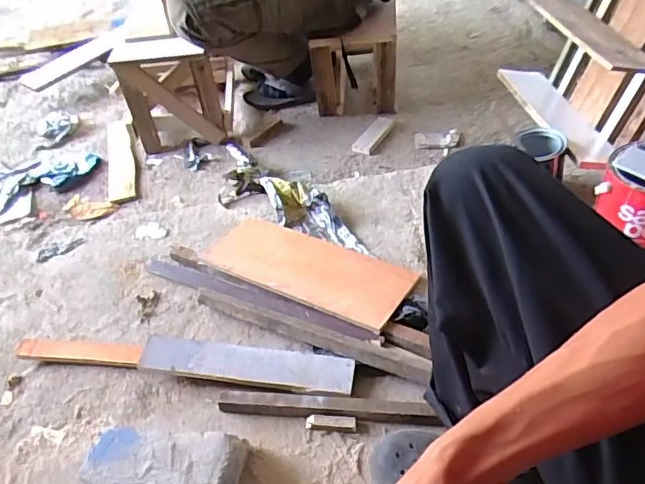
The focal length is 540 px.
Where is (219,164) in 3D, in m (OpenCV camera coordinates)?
(-0.263, -0.197, 1.404)

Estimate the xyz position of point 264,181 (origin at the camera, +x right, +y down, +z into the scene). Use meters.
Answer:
(-0.128, -0.133, 1.209)

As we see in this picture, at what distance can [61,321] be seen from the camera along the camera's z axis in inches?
41.07

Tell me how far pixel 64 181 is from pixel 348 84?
0.780 metres

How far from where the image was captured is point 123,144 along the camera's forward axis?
4.857 feet

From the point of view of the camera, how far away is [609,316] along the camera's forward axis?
378 mm

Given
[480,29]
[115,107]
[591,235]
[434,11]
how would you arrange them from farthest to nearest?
1. [434,11]
2. [480,29]
3. [115,107]
4. [591,235]

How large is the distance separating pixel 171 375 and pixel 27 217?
69.7 centimetres

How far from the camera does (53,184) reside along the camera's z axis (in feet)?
4.612

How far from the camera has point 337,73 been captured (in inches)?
56.93

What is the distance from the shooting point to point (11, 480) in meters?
0.820

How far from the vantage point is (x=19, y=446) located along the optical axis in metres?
0.857

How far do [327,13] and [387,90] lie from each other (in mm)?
273

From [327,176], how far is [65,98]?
990mm

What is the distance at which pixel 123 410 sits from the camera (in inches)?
34.52

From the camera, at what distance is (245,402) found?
835mm

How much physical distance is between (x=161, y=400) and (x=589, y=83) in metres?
1.100

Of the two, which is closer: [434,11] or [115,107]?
[115,107]

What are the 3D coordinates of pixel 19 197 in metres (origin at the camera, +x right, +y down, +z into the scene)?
(-0.756, -0.109, 1.379)

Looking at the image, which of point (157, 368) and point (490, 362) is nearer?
point (490, 362)

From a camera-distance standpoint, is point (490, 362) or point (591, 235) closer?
point (591, 235)

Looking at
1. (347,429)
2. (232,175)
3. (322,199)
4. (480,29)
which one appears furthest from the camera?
(480,29)

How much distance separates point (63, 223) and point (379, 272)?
774 mm
